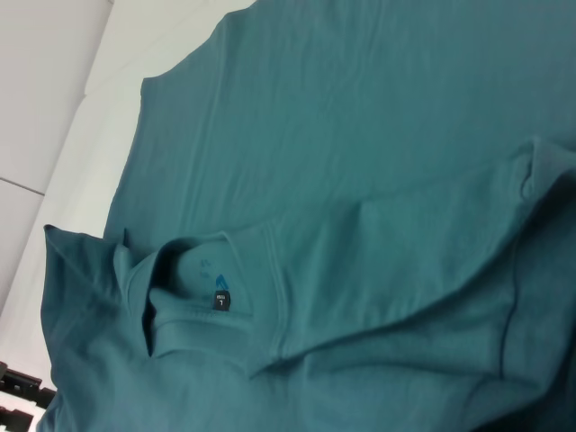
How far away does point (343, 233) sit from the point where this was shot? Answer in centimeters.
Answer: Approximately 30.3 cm
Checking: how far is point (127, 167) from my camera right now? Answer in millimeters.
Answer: Approximately 624 mm
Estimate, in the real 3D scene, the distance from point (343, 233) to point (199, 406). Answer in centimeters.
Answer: Approximately 14.8 cm
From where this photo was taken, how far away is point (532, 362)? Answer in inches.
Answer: Approximately 8.6 in
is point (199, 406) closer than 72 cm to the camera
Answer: Yes
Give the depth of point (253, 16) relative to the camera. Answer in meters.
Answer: Approximately 0.516 m
